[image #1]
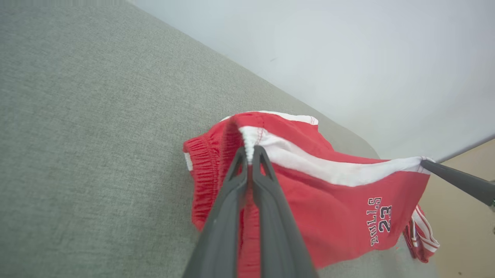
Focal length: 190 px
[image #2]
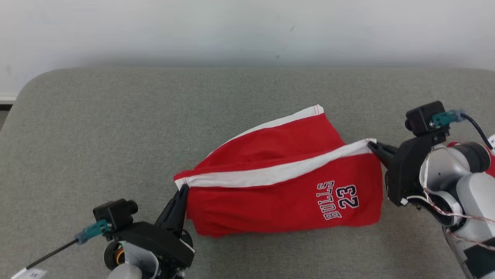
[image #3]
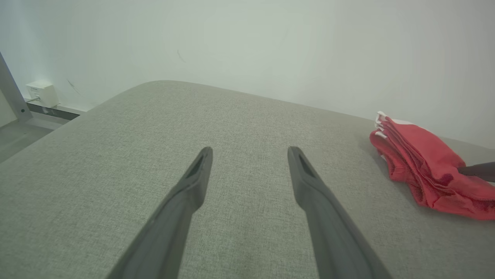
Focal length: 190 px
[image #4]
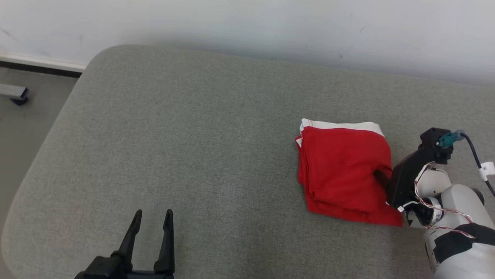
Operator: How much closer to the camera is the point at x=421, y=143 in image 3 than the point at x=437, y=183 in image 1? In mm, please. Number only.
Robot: 793
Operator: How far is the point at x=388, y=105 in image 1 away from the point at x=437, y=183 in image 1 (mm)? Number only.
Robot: 742
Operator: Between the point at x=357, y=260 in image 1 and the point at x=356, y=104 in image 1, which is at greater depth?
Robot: point at x=356, y=104 in image 1
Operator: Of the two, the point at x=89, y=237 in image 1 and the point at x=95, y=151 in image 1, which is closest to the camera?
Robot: point at x=89, y=237 in image 1
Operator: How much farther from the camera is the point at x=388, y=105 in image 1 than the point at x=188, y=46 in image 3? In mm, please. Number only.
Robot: 144
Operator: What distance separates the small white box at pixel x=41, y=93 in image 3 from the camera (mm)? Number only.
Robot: 706
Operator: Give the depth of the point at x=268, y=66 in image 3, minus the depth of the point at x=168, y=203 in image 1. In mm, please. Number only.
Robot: 446
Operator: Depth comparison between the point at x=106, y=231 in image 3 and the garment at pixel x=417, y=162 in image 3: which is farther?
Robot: garment at pixel x=417, y=162 in image 3
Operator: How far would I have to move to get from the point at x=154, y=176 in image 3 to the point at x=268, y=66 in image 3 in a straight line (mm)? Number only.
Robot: 510
